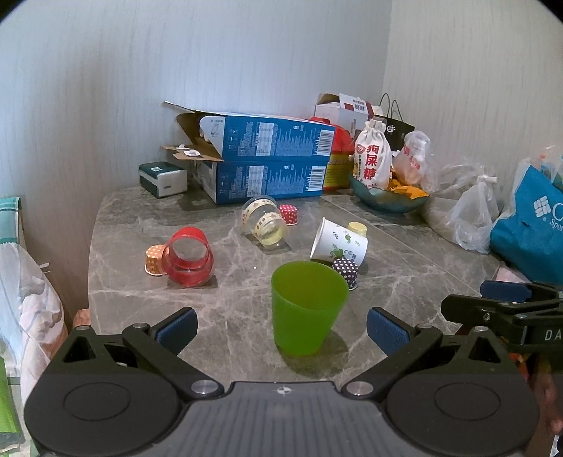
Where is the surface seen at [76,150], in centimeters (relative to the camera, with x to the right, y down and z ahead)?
(-56.7, -27.4, 52.4)

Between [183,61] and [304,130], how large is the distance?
42.0 cm

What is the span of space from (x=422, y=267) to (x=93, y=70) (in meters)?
0.938

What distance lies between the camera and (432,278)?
432 mm

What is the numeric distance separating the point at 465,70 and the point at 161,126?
3.753ft

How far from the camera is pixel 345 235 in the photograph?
408 mm

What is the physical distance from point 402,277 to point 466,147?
77.8 centimetres

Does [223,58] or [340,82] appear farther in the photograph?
[340,82]

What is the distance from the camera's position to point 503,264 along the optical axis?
0.539 m

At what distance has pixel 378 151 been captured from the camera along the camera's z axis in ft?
2.051

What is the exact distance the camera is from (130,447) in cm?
3.4

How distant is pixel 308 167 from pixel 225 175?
0.757 ft

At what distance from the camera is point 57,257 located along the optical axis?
1.990 ft

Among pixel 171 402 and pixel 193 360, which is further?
pixel 193 360

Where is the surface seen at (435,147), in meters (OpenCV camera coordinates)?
(0.648, -0.425, 0.906)

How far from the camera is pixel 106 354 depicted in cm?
6.5

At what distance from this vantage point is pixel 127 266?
14.28 inches

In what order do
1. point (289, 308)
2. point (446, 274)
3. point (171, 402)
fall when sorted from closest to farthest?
point (171, 402) < point (289, 308) < point (446, 274)

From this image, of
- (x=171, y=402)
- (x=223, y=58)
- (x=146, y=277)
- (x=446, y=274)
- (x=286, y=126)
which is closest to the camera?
(x=171, y=402)

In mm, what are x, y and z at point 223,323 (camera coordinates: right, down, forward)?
(-69, 89, 298)

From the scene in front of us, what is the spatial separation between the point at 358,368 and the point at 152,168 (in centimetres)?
65.5

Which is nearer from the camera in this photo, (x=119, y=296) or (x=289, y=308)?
(x=289, y=308)

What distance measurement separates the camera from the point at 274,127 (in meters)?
0.560
